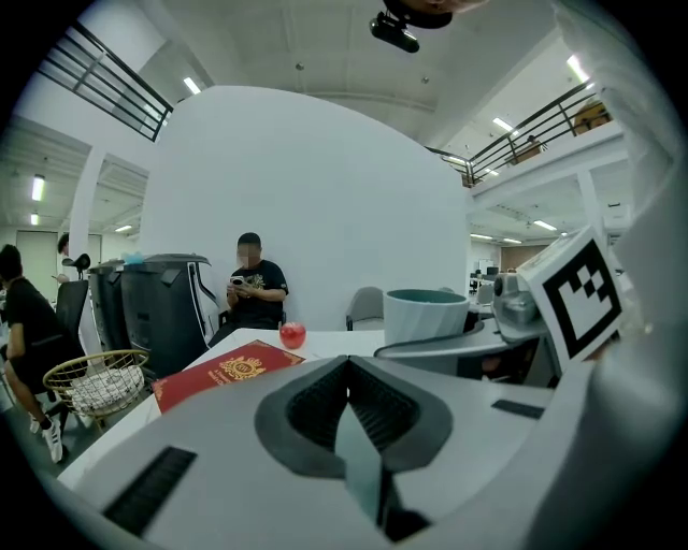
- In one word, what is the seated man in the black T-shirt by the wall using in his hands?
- Phone
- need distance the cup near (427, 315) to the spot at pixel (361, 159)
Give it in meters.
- 1.62 m
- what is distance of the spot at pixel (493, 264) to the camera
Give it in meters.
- 5.31 m
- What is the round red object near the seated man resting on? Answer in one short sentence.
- The round red object is on the white table.
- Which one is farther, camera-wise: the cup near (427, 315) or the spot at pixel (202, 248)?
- the spot at pixel (202, 248)
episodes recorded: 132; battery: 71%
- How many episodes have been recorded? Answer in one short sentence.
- 132 episodes have been recorded.
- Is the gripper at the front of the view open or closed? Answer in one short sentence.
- The gripper is closed.
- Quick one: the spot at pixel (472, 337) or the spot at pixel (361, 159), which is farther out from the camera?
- the spot at pixel (361, 159)
